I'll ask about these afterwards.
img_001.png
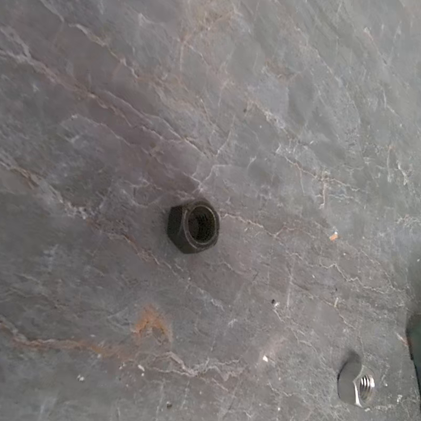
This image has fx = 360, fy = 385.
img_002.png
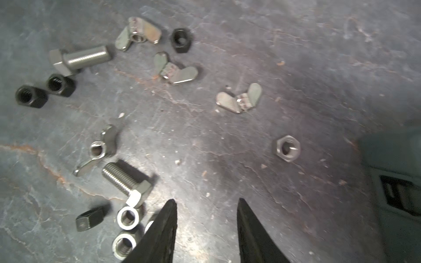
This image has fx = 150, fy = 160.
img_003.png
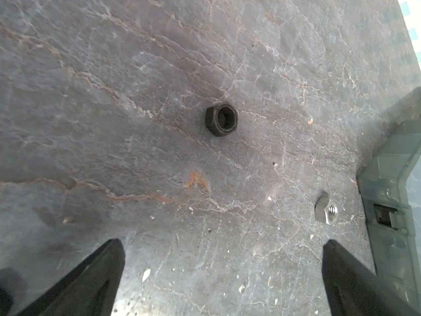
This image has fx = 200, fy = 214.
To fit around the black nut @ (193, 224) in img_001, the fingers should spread 24 mm.
